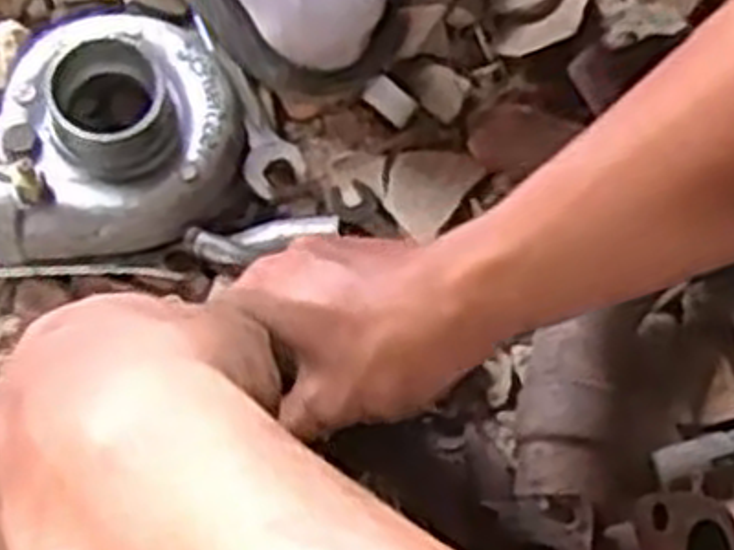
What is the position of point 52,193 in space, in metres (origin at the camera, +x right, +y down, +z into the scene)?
(-0.154, -0.040, 0.669)

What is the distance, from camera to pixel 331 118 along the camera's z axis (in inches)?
29.75

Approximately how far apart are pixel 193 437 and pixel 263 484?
0.059ft

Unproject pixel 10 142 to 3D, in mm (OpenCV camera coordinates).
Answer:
(-181, -68, 696)

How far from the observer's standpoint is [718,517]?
0.59 m

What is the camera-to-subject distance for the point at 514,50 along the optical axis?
2.505 ft

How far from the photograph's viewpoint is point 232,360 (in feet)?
1.00

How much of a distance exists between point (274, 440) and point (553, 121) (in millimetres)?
518

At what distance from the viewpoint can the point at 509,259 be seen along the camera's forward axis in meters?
0.48

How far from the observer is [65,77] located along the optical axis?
688 millimetres

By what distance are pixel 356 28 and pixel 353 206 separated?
0.307ft

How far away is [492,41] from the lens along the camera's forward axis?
0.77 meters

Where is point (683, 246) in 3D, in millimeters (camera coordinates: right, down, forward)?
(104, -9, 463)

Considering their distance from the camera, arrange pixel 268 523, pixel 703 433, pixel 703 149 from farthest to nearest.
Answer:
pixel 703 433 > pixel 703 149 > pixel 268 523

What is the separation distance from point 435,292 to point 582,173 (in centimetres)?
7.0

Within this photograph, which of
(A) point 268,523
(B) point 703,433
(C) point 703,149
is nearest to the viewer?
(A) point 268,523

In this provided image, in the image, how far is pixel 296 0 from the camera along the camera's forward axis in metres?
0.68

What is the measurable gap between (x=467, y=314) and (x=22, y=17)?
36.1cm

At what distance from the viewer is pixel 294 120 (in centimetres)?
75.2

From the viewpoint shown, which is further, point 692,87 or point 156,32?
point 156,32

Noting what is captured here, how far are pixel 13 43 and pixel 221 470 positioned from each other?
54.4cm

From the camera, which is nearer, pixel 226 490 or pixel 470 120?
pixel 226 490

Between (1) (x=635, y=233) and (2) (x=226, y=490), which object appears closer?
(2) (x=226, y=490)
